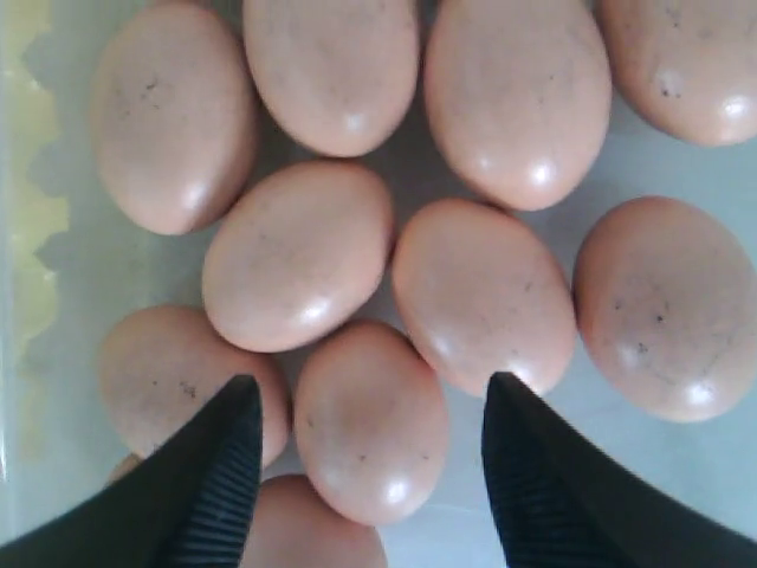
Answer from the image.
### Specify the displacement of the fingertips to the brown egg seen at <371, 426>, resolved along the gripper's left-right, up-down and forward-back axes. Report lengths in millimeters.
0 left / 20 down / 23 forward

